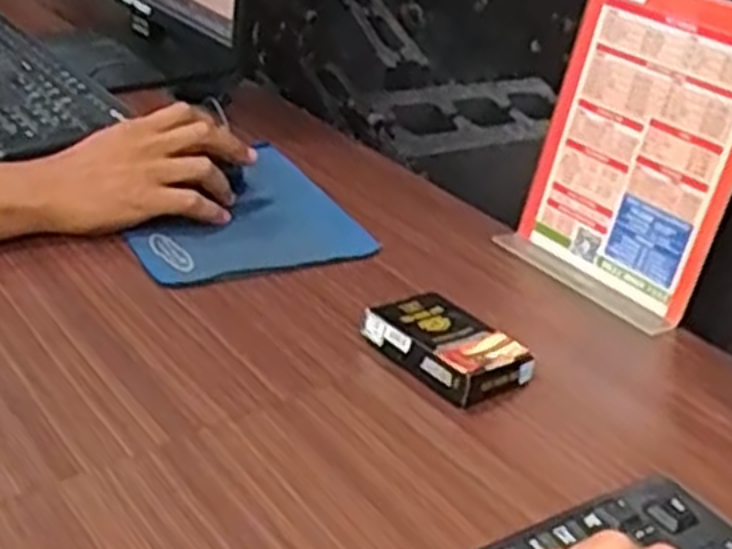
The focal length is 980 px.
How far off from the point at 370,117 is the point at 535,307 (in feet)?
1.12

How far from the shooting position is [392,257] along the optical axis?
732 millimetres

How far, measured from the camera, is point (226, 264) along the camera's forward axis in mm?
691

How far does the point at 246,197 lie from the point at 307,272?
113 mm

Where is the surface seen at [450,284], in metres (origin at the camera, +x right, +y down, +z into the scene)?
(0.059, 0.007, 0.708)

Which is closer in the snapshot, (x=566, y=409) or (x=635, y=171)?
(x=566, y=409)

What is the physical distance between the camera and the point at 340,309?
661 mm

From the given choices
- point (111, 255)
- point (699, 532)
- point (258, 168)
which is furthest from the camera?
point (258, 168)

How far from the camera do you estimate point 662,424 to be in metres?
0.60

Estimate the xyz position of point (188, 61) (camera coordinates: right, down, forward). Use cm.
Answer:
(-18.6, -22.2, 100.7)

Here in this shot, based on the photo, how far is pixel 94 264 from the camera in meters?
0.67

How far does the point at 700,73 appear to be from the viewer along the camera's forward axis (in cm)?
66.1

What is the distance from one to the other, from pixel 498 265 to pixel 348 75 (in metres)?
0.32

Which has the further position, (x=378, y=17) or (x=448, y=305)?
(x=378, y=17)

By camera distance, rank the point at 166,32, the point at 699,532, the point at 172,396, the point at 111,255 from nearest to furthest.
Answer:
the point at 699,532
the point at 172,396
the point at 111,255
the point at 166,32

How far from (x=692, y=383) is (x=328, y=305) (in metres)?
0.24

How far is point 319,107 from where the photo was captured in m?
1.04

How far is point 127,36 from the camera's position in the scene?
1.21m

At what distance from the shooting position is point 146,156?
2.318 feet

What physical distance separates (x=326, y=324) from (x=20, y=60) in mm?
500

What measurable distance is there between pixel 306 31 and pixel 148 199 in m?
0.39

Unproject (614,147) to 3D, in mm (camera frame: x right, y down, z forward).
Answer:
(177, -92, 718)

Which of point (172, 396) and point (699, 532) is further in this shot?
point (172, 396)
